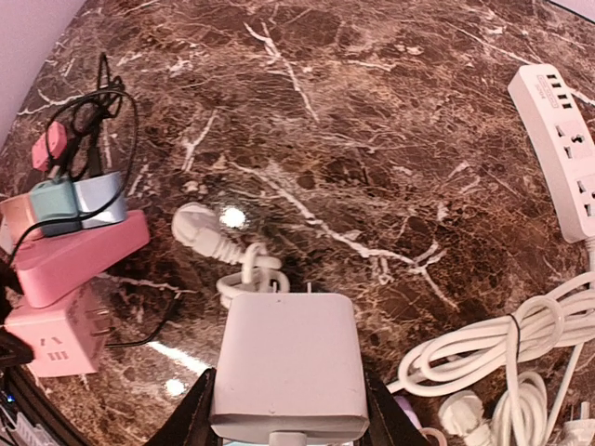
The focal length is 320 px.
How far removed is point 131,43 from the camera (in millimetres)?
370

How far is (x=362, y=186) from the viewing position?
25.3 cm

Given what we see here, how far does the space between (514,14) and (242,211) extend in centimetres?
37.8

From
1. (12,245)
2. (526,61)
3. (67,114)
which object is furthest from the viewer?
(67,114)

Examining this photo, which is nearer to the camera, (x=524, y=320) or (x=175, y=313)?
(x=524, y=320)

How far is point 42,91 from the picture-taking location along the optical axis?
420mm

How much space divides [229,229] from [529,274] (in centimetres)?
25.8

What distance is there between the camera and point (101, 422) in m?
0.268

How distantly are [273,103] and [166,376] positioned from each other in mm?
278

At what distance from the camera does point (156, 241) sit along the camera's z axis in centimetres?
29.0

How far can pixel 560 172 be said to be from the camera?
191 millimetres

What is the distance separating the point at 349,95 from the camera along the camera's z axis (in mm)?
272

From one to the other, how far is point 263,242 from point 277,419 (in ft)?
0.657

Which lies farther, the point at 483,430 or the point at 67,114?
the point at 67,114

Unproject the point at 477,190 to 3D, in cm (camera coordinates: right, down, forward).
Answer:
(15.4, -2.8, 22.9)

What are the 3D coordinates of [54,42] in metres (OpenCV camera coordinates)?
(-0.477, -0.369, 0.452)

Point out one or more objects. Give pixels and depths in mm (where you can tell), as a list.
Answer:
- white plug (286, 367): 77 mm
- white power strip (562, 139)
- round plug (195, 227): 212 mm

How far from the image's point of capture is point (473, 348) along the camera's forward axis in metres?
0.181
